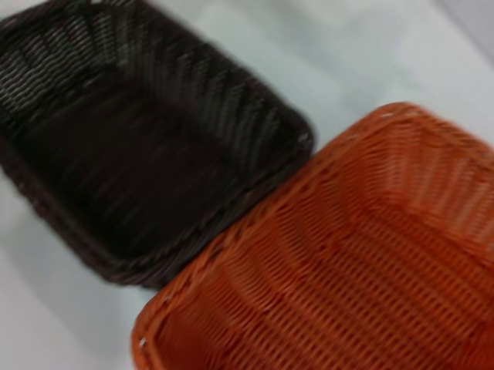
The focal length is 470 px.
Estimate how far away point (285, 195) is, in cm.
33.6
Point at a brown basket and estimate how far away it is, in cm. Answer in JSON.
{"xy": [132, 162], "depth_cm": 46.0}
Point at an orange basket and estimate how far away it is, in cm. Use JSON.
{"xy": [347, 270], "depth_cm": 38.6}
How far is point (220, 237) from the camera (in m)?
0.319
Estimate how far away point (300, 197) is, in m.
0.348
